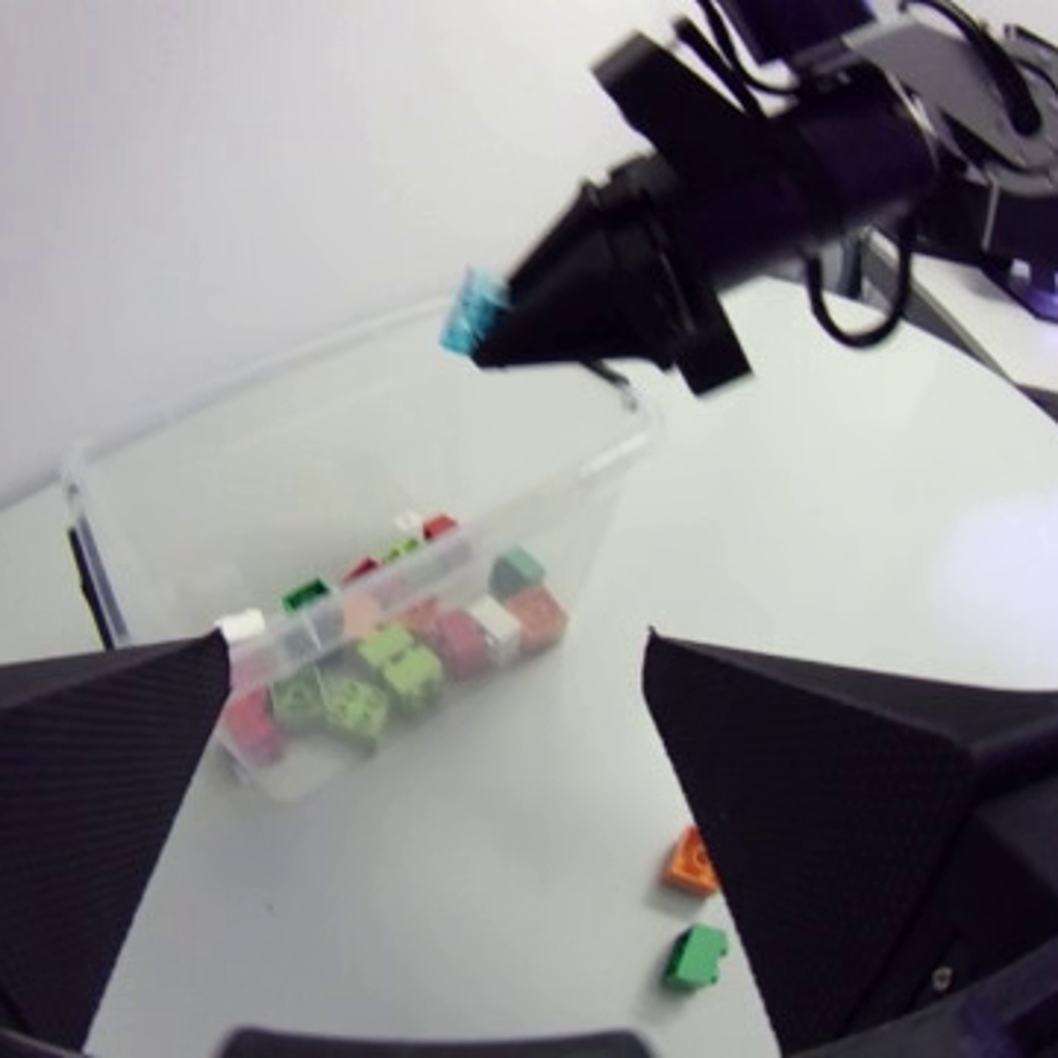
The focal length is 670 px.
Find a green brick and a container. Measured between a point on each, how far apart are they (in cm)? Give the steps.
Green brick: pixel (692, 971), depth: about 23.9 cm
Container: pixel (354, 512), depth: about 45.9 cm
Gap in the image plane: about 28.0 cm
Depth gap = 45.9 - 23.9 = 22.0 cm
Total distance = sqrt(gap in the image plane^2 + depth gap^2) = sqrt(28.0^2 + 22.0^2) = 35.6 cm
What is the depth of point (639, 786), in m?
0.35
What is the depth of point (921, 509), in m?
0.51
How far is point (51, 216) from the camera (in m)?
0.47
